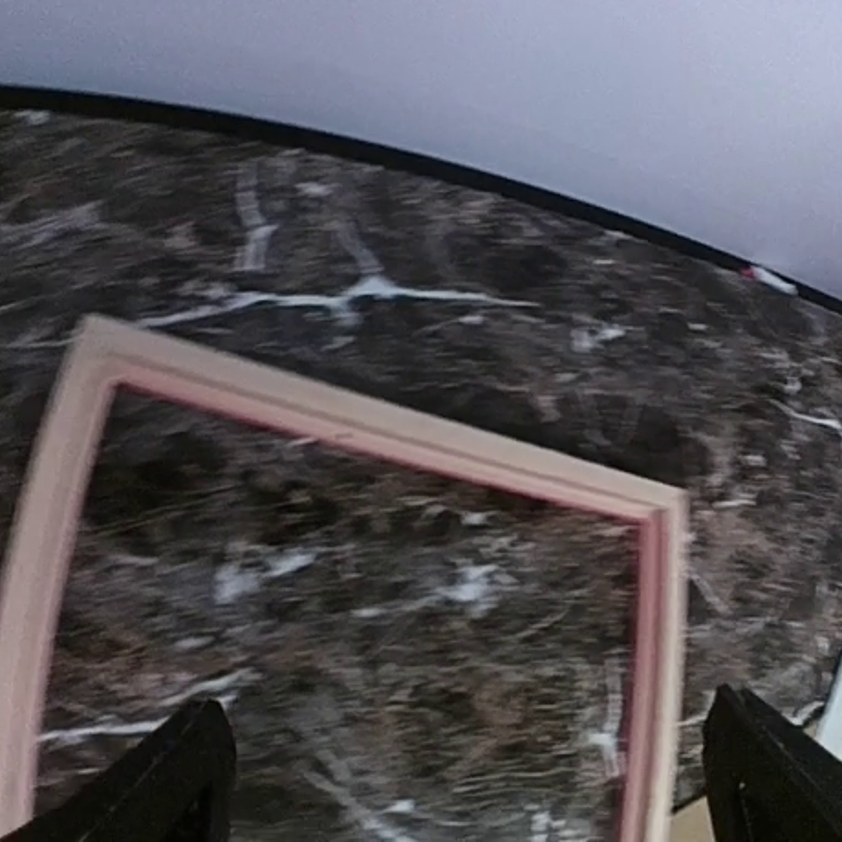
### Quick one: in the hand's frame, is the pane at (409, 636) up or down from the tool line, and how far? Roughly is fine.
down by 121 mm

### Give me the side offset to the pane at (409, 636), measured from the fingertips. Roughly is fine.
left by 25 mm

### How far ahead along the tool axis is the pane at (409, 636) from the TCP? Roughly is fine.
146 mm

